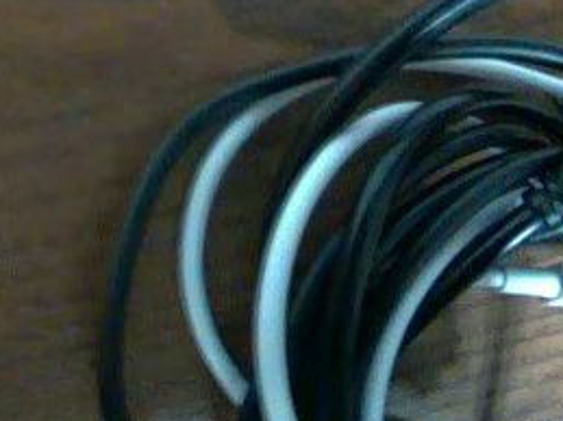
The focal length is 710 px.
Depth-wise, of the point at 529,365 and the point at 111,131, the nearer is the point at 111,131.
The camera sees the point at 207,1 at a depth of 10 centimetres.
Along the camera's viewing axis, the point at 53,341 is 10 centimetres out.
The estimated depth of the point at 281,335 from the camera is 8 centimetres.
Measured point to point, the point at 170,66 and the point at 529,365 are 7 centimetres apart.
The point at 170,66 has a depth from the camera of 10 centimetres.
The point at 298,315 is at a depth of 9 centimetres.
